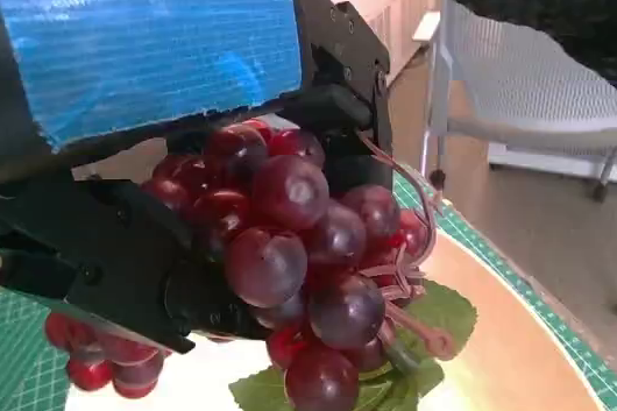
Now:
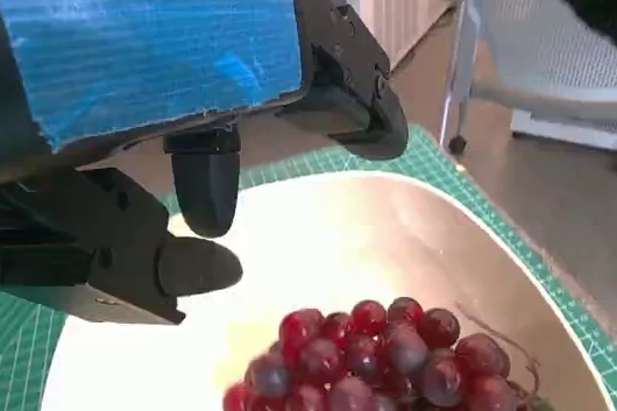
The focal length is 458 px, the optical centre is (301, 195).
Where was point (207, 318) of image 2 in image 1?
[213, 360]
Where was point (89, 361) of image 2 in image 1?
[101, 409]
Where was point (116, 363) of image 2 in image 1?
[128, 410]
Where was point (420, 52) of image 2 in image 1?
[396, 91]
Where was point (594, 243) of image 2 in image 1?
[576, 268]
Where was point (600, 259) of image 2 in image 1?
[583, 283]
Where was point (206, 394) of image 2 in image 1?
out of view
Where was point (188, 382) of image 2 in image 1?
out of view
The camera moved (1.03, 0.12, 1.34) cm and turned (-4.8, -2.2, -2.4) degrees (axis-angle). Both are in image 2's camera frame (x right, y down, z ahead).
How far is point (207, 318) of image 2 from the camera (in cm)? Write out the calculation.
Same point in image 1: (213, 360)
Lens distortion: small
Without the rotation = (213, 360) rotated by (4.8, 2.2, 2.4) degrees = (227, 314)
Disparity in x = 227 - 207 = 20 px
Pixels from centre = 227 - 301 = -74 px
Depth = (focal length * move right - pixels from centre * move ahead) / disparity = (458 * 1.03 - (-74) * 1.34) / 20 = (471.74 - (-99.16)) / 20 = 570.9 / 20 = 28.5 cm
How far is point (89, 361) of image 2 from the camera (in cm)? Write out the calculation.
Same point in image 1: (101, 409)
Lens distortion: small
Without the rotation = (101, 409) rotated by (4.8, 2.2, 2.4) degrees = (120, 353)
Disparity in x = 120 - 89 = 31 px
Pixels from centre = 120 - 301 = -181 px
Depth = (focal length * move right - pixels from centre * move ahead) / disparity = (458 * 1.03 - (-181) * 1.34) / 31 = (471.74 - (-242.54)) / 31 = 714.28 / 31 = 23.0 cm
